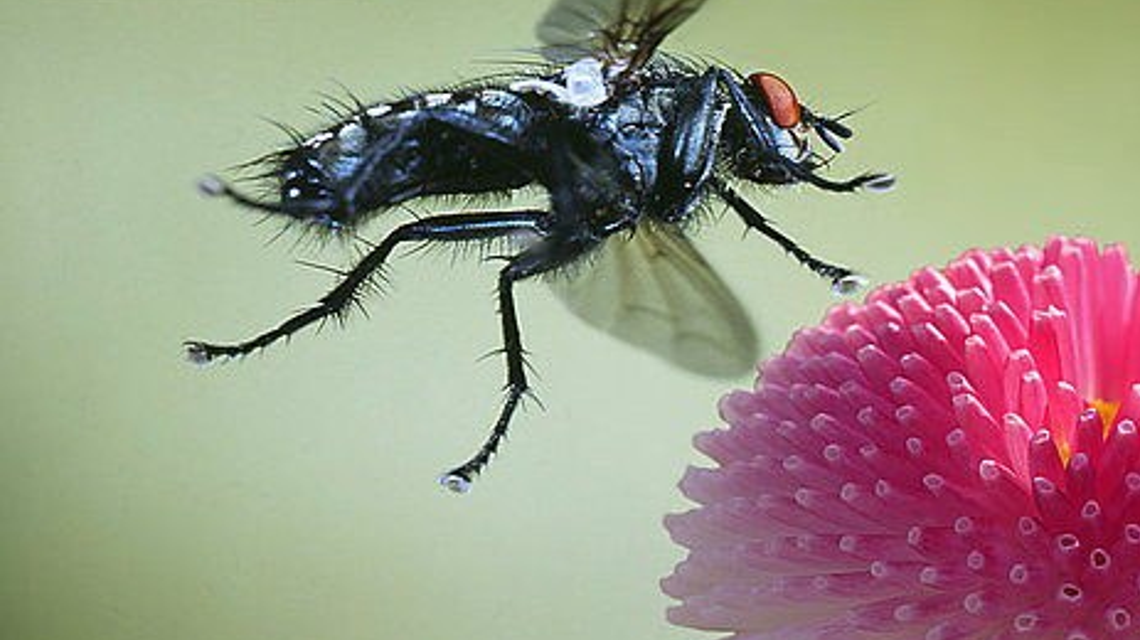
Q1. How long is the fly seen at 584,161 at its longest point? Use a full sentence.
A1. At full length, the fly seen at 584,161 measures close to 0.014 m.

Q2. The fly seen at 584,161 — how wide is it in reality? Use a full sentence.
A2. A grasp on the fly seen at 584,161 requires a jaw opening of about 0.008 m.

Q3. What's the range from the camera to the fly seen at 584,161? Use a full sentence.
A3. The range from the camera to the fly seen at 584,161 is 0.045 m.

